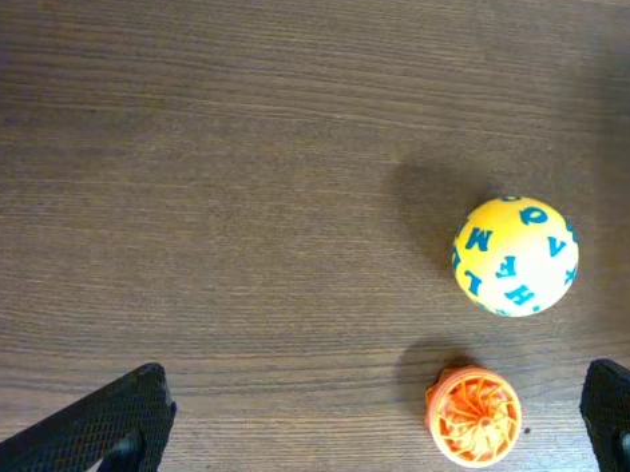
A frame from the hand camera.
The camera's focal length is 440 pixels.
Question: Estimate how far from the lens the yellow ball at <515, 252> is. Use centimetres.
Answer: Around 21.1 centimetres.

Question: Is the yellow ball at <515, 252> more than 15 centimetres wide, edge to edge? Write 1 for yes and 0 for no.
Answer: 0

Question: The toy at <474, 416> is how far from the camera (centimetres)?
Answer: Around 23.6 centimetres.

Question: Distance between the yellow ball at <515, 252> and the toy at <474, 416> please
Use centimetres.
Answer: Around 9.5 centimetres.

